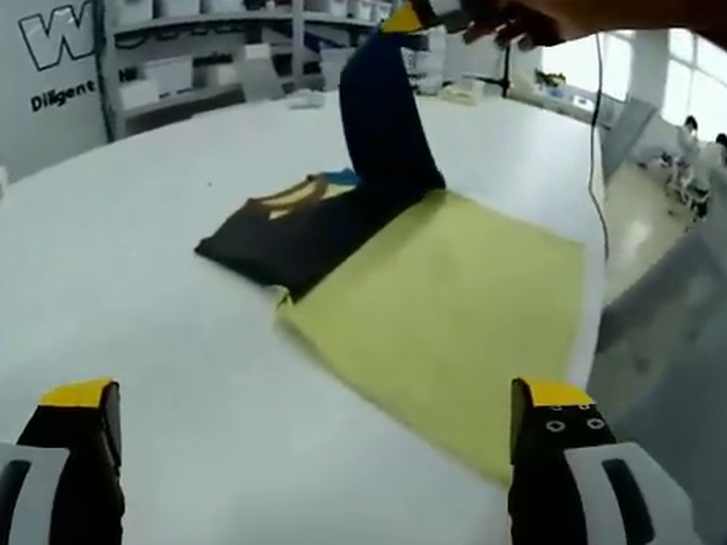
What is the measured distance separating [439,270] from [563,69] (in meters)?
5.82

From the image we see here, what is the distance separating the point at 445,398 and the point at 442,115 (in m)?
1.06

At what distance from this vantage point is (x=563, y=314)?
1.015ft

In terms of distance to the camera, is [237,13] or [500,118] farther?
[237,13]

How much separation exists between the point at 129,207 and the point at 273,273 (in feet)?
1.07

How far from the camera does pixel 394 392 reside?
23.8cm

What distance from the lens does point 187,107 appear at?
2.15 meters

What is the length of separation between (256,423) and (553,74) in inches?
173.54

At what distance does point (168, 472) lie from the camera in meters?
0.17

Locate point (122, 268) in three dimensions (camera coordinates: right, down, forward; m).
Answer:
(-0.279, 0.003, 0.316)

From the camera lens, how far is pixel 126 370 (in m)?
0.22

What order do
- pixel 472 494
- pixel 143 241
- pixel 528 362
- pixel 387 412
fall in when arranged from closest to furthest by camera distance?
pixel 472 494 < pixel 387 412 < pixel 528 362 < pixel 143 241

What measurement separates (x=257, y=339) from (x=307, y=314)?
0.05 meters

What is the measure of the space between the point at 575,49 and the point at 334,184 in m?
5.87

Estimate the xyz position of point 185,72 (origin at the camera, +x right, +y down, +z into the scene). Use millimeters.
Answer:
(-1239, -1404, 1801)

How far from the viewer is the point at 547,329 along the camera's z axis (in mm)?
292

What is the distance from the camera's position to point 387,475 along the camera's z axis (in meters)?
0.19

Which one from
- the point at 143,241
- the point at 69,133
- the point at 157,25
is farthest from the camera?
the point at 69,133

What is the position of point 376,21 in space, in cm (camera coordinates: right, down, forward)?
(22.6, -259.4, 276.0)

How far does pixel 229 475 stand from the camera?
0.17 m

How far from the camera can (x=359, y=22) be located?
2.55m

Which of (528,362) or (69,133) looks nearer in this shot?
(528,362)
